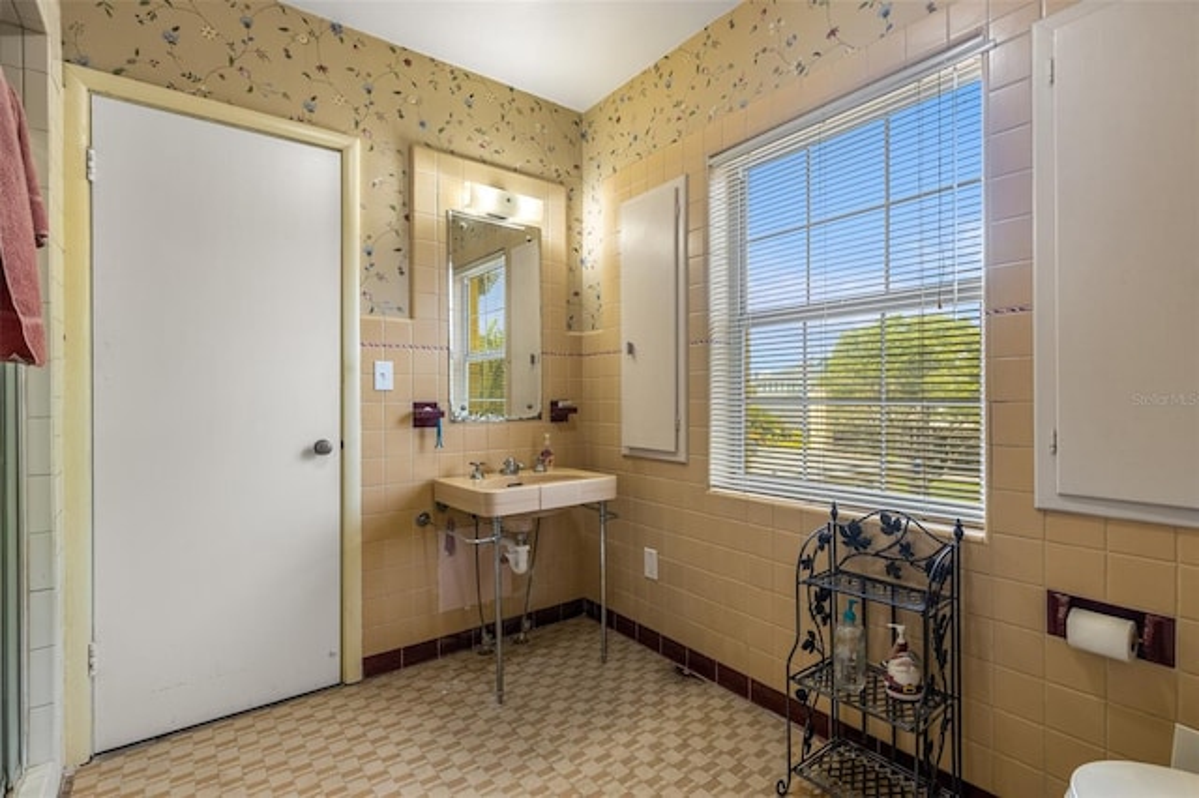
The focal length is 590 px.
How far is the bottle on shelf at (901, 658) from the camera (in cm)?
160.4
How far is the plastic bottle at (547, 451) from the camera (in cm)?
288.2
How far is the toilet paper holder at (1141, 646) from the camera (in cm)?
131.6
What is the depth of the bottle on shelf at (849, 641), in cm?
181.2
